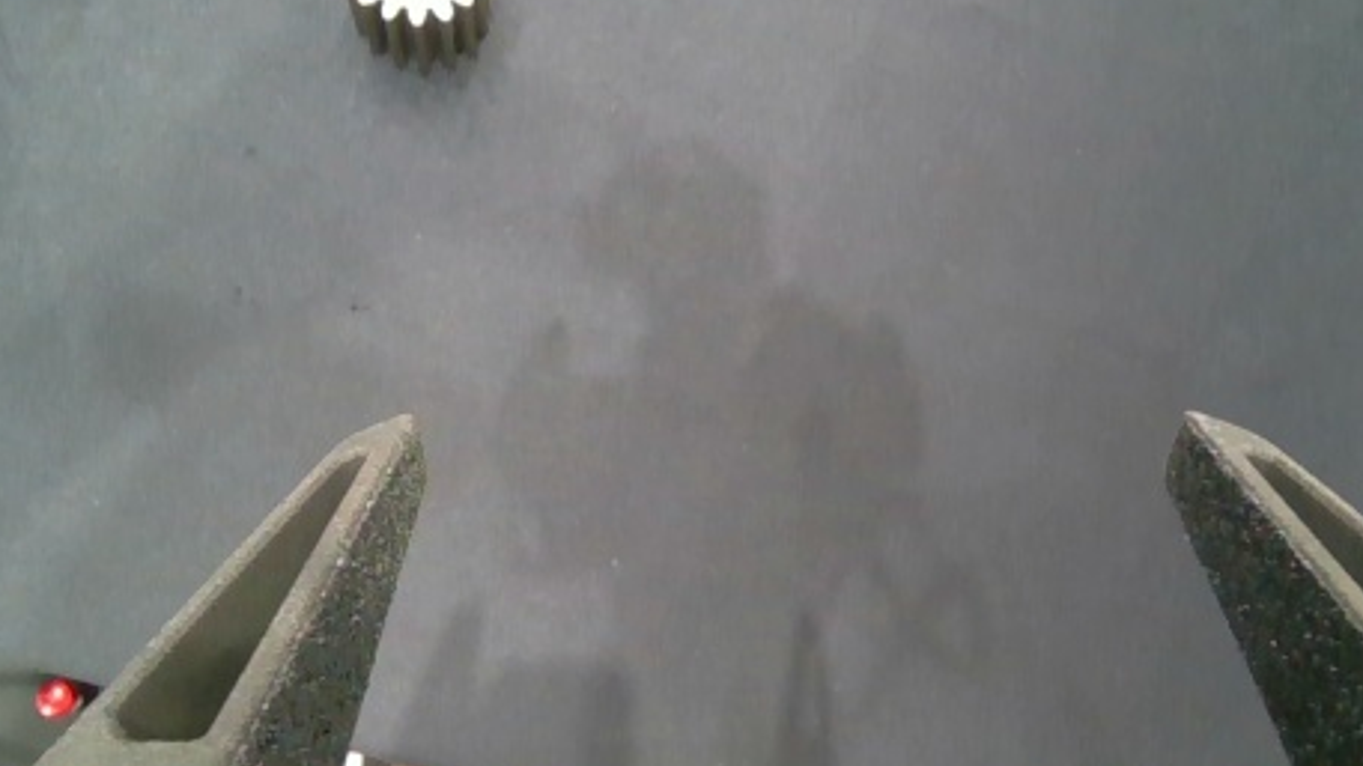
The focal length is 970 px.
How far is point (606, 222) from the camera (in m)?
0.31
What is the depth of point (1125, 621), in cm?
32.6
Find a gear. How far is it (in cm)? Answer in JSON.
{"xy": [413, 16], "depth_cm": 28.3}
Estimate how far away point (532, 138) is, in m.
0.31
